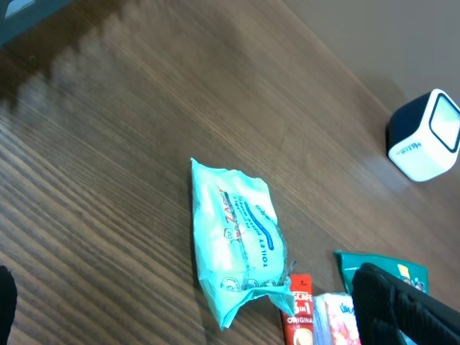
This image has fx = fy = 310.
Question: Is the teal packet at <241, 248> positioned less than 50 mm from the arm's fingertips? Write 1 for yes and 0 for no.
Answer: 0

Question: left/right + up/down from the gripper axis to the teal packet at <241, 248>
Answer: right: 33 mm and down: 64 mm

